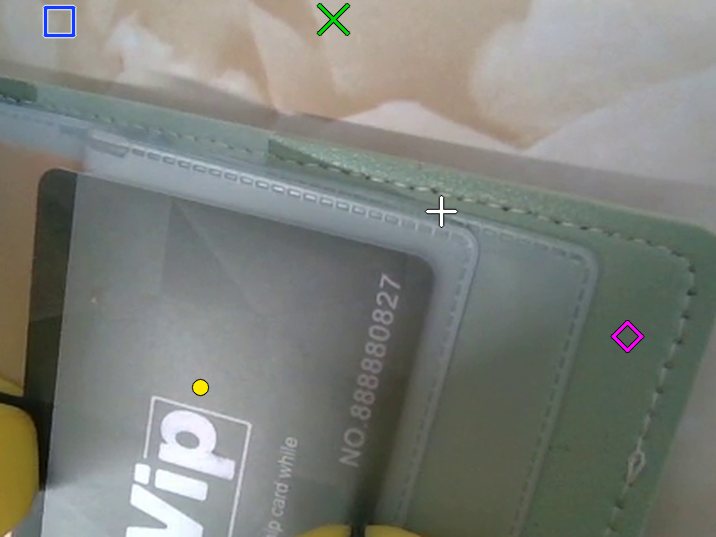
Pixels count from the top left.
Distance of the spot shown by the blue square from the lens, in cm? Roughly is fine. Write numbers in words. ten centimetres
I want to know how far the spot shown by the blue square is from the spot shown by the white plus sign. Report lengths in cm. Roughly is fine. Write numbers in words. seven centimetres
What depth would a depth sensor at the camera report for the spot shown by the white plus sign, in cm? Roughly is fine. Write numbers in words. eight centimetres
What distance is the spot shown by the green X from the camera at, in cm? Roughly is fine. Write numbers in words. nine centimetres
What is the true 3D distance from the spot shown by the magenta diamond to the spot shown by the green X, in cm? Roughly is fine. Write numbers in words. five centimetres
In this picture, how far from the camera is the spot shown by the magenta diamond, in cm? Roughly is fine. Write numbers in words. eight centimetres
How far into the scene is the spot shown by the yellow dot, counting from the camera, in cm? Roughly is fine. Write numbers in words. nine centimetres
